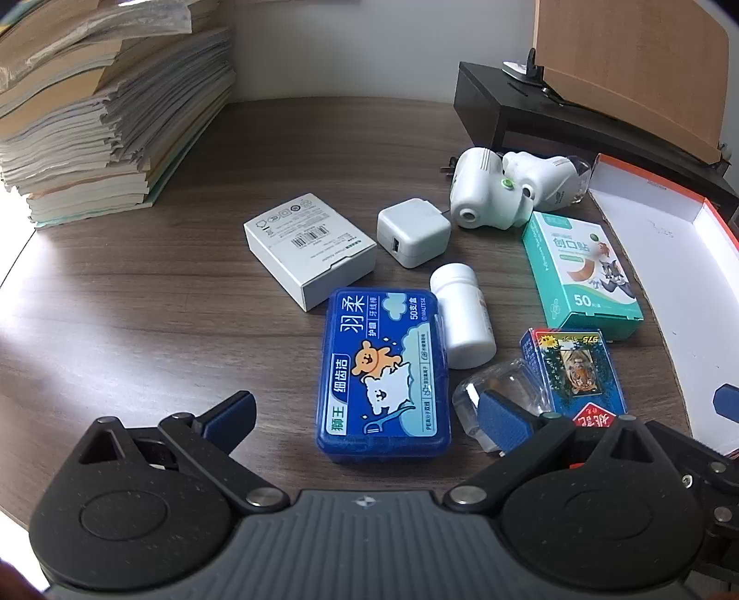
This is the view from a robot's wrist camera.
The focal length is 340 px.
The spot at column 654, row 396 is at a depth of 7.1 inches.
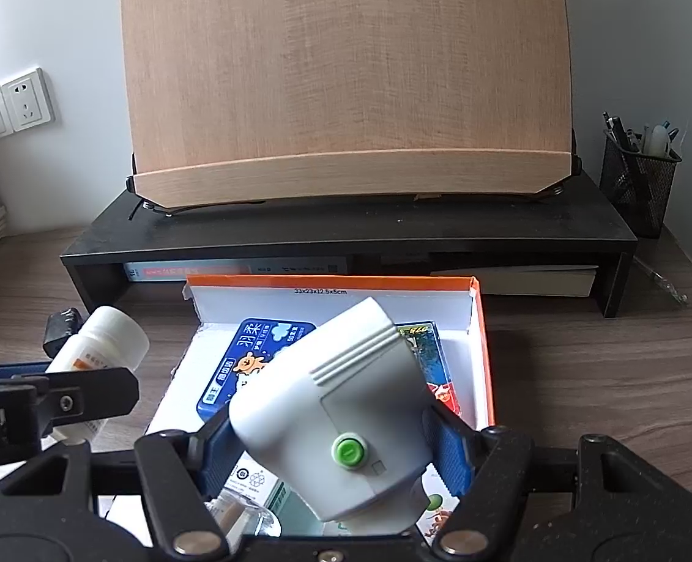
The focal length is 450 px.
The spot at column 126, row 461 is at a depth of 3.2 inches.
